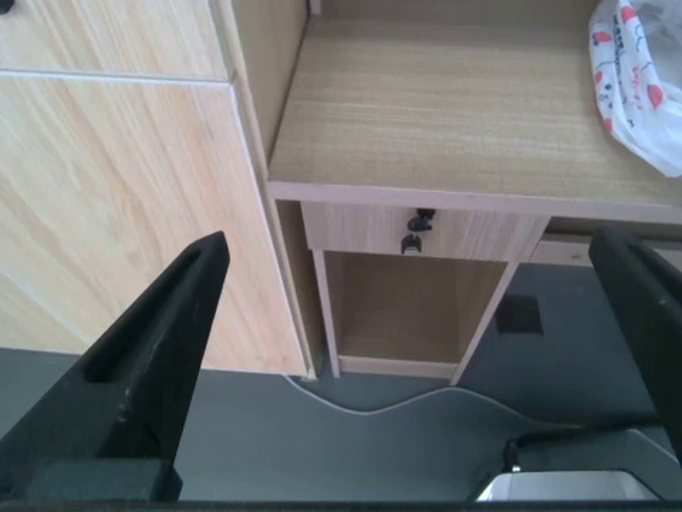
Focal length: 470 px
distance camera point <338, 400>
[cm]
Around 108.2 cm

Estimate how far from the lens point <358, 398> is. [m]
Around 1.082 m

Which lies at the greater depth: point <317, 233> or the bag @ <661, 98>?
Point <317, 233>

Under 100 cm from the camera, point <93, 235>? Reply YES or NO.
YES

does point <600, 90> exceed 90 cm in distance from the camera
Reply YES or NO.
NO

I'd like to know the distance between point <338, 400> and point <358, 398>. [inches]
Around 1.8 in

